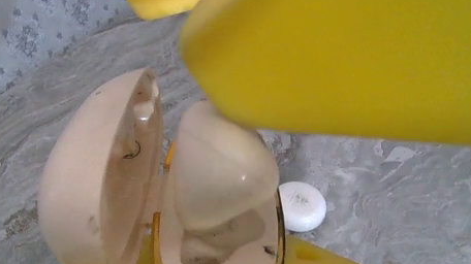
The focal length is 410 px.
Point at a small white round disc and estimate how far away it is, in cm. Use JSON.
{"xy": [303, 201], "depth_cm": 35.6}
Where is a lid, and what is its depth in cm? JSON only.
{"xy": [98, 184], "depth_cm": 5.6}
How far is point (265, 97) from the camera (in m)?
0.048
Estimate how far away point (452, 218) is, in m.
0.356
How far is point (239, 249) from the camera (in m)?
0.064
